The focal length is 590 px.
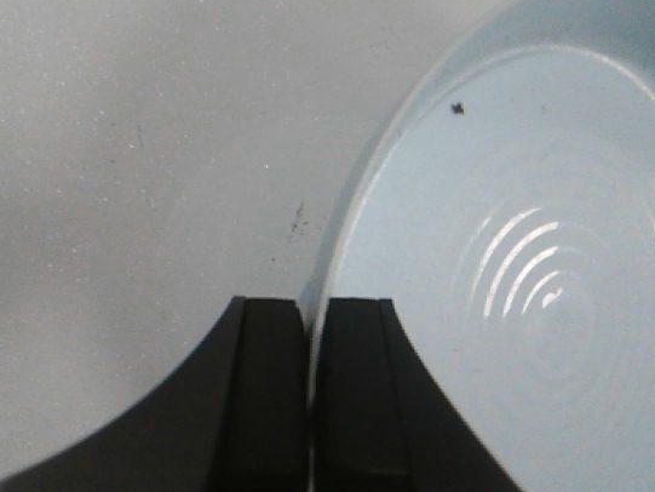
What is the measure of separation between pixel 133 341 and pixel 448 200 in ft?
0.32

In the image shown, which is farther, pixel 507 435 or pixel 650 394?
pixel 650 394

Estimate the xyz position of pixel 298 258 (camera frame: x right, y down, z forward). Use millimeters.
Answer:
(-10, 4, 194)

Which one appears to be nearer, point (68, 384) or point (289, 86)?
point (68, 384)

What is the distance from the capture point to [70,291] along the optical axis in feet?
0.54

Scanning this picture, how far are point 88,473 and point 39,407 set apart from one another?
10.8 centimetres

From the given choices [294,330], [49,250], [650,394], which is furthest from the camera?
[650,394]

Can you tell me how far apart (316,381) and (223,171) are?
101mm

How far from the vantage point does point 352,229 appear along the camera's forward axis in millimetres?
138

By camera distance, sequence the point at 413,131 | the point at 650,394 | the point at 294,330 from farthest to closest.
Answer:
the point at 650,394 > the point at 413,131 > the point at 294,330

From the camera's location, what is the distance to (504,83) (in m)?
0.15

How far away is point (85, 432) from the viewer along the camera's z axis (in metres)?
0.17

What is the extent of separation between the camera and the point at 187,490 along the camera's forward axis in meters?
0.06

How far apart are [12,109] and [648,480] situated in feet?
0.71

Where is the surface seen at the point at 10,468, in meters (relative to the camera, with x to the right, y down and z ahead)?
(-0.082, 0.058, 0.157)

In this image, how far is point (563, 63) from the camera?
0.16 metres

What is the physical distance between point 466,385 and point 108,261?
10.4cm

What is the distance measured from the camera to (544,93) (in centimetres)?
15.6

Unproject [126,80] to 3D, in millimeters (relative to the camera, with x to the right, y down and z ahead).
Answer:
(-59, -49, 172)

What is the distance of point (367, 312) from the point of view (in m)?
0.11

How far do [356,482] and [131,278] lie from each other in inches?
4.61

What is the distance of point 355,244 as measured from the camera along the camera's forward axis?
0.14 meters
